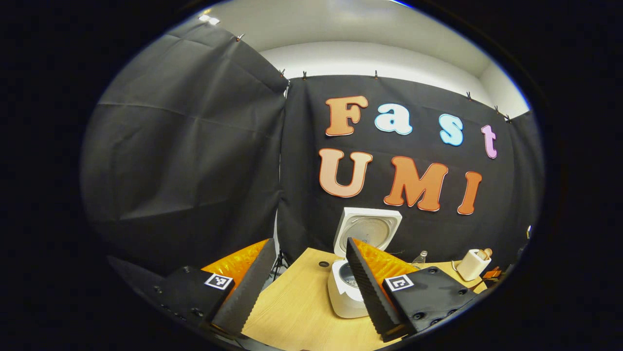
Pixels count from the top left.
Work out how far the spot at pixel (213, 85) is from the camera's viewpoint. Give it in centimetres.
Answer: 49.6
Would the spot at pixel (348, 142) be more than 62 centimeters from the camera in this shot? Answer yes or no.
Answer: yes
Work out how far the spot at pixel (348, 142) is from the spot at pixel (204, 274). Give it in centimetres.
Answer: 95.7
